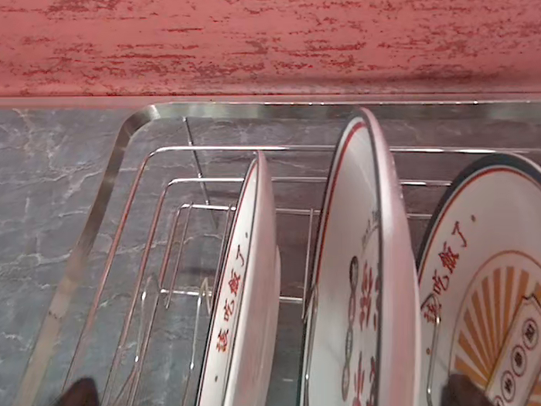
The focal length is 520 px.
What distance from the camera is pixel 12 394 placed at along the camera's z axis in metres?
0.37

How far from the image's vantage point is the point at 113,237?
0.42 m

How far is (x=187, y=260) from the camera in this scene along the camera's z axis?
40.4 centimetres

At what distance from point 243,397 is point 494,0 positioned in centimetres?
32.9

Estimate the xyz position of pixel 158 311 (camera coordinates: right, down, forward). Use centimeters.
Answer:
(-8.1, 6.9, 38.6)

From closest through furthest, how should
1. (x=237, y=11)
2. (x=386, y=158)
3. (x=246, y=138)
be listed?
1. (x=386, y=158)
2. (x=237, y=11)
3. (x=246, y=138)

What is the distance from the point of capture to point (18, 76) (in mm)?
524

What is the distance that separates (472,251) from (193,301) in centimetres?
19.8

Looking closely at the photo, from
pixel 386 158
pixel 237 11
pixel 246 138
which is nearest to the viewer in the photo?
pixel 386 158

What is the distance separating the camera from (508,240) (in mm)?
243

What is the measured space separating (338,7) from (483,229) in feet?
0.69

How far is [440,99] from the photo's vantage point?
44.8 cm

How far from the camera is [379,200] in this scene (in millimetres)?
164

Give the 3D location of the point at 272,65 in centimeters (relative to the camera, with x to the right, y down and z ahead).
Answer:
(0.1, -11.9, 46.4)

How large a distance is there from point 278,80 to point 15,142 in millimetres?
257

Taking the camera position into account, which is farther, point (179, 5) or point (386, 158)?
point (179, 5)

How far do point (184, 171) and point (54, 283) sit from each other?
0.13m

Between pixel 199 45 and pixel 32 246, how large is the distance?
211mm

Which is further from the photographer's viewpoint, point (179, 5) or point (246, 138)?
point (246, 138)

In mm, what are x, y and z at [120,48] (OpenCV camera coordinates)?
(-140, -137, 470)

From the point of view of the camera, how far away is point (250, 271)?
18.7 centimetres

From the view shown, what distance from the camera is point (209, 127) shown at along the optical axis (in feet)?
1.53
